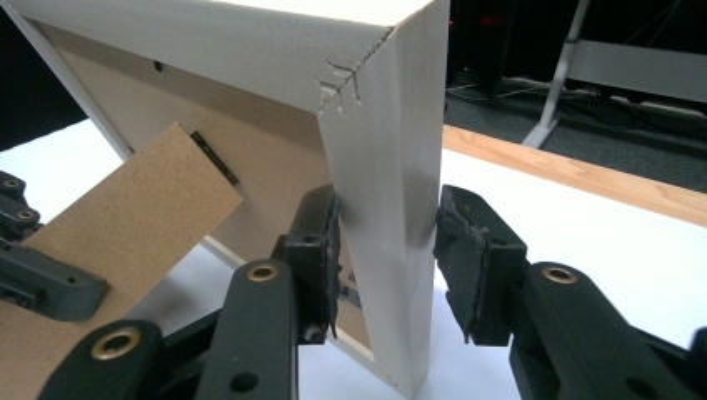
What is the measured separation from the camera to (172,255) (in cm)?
17.6

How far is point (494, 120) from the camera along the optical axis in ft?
5.567

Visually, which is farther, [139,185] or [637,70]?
[637,70]

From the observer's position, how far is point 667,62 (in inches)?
49.03

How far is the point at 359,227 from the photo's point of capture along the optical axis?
0.100 metres

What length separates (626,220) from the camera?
0.971ft

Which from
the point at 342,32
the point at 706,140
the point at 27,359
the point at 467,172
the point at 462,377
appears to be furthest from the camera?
the point at 706,140

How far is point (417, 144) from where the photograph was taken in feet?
0.261

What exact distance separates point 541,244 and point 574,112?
1765 millimetres

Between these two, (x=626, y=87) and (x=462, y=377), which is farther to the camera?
(x=626, y=87)

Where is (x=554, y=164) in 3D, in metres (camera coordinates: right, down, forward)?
(0.220, -0.039, 0.394)

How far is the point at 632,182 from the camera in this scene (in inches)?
14.39

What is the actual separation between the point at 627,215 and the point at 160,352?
357 mm

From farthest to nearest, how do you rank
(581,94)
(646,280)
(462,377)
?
(581,94) → (646,280) → (462,377)

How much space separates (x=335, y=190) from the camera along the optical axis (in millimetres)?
96

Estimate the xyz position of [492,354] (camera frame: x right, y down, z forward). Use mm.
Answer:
(84, 93, 216)

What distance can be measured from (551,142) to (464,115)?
1.330 feet

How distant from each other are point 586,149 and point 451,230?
1690 mm

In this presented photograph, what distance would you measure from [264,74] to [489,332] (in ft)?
0.252

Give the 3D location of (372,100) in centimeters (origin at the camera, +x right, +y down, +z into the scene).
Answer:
(0.4, -1.9, 7.0)

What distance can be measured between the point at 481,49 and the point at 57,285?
1914 millimetres

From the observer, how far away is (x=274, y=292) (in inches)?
2.43

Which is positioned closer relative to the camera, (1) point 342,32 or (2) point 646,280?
(1) point 342,32
